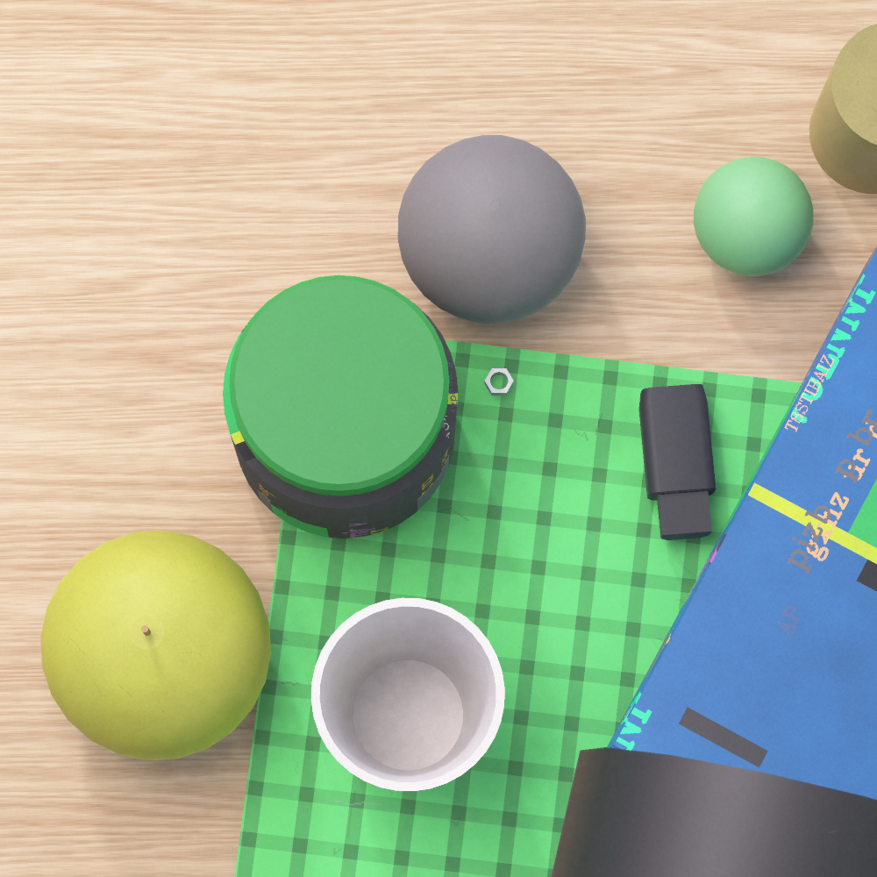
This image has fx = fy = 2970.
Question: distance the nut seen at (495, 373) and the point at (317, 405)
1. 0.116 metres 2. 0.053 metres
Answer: 1

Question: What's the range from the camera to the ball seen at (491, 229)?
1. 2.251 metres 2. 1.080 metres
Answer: 2

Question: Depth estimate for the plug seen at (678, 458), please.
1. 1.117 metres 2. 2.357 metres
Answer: 1

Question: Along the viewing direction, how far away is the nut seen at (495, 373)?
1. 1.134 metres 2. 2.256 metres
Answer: 1

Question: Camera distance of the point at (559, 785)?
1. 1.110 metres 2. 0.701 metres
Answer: 1

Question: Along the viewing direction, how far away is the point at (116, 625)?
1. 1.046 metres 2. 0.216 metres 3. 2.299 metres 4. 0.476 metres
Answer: 1

